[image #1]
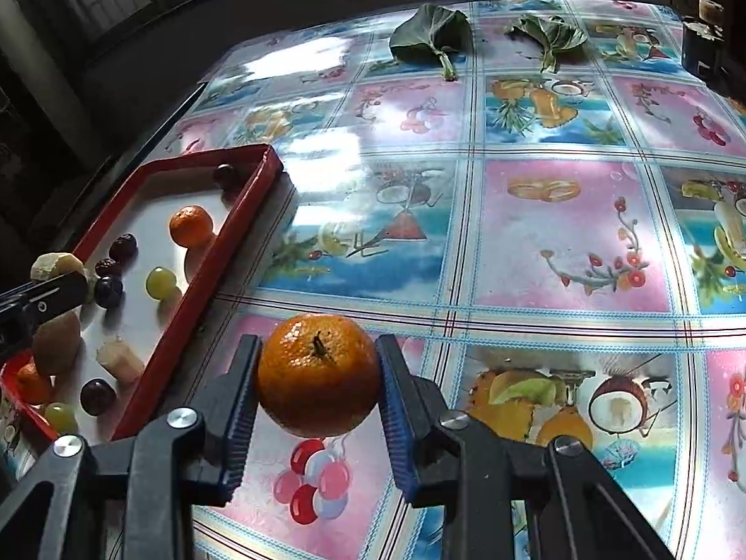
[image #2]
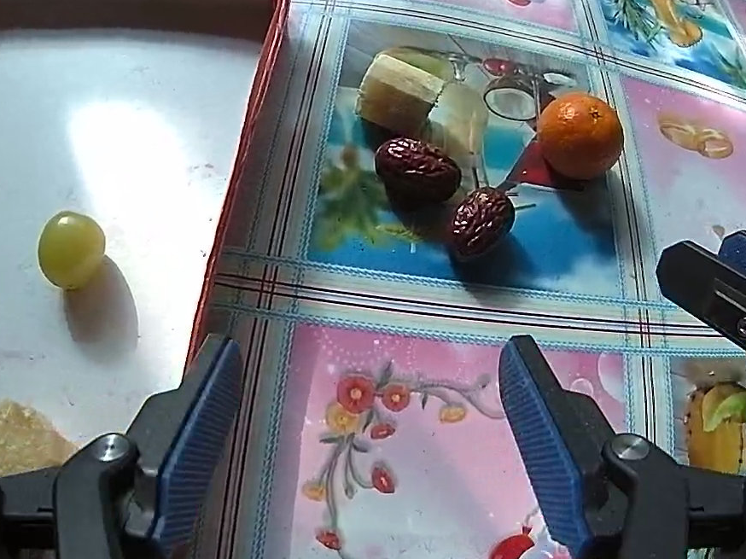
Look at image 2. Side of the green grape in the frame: left.
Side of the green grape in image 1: left.
